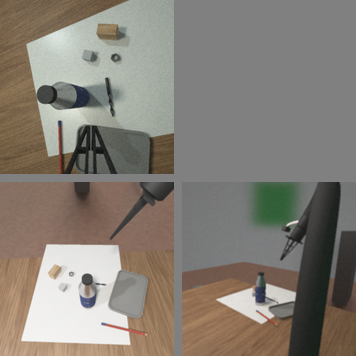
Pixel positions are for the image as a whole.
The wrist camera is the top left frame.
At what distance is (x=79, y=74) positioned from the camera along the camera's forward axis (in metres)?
0.406

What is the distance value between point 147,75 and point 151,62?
0.107 ft

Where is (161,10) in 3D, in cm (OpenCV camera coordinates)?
(17.9, -18.3, 35.7)

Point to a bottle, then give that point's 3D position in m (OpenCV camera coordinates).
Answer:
[63,96], at (-0.040, 0.016, 0.260)

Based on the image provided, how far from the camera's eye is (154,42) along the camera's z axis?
356 millimetres

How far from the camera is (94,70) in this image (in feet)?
1.292

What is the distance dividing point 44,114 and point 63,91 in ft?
0.642

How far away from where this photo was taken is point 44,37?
450 mm

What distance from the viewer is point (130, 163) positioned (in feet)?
1.128

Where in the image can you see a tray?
(121, 152)

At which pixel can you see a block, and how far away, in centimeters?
(88, 55), 37.8 centimeters

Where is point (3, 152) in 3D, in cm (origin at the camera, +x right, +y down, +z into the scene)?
(-25.3, 20.0, 45.9)

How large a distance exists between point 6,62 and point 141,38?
41.3 centimetres

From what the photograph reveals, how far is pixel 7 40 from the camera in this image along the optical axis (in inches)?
19.45

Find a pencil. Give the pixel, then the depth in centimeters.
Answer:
(60, 149), 39.3 centimeters

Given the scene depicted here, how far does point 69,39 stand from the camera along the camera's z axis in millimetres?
425

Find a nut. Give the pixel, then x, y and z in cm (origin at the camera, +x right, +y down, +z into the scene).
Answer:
(113, 56), at (6.6, -7.7, 37.6)

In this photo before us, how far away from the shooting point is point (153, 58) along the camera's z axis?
0.353 m

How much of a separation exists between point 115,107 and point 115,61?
0.114 metres
